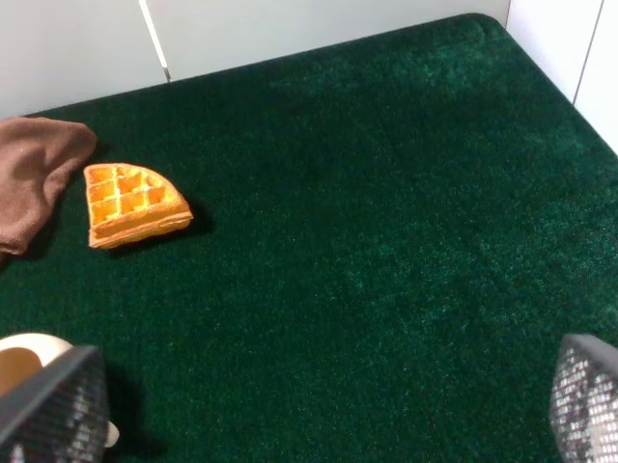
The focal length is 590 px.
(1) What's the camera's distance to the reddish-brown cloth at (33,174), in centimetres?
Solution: 54.3 cm
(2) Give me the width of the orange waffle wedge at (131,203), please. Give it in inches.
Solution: 3.2 in
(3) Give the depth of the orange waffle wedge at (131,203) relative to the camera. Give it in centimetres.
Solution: 49.3 cm
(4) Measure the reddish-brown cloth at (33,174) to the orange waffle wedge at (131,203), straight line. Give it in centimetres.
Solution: 11.9 cm
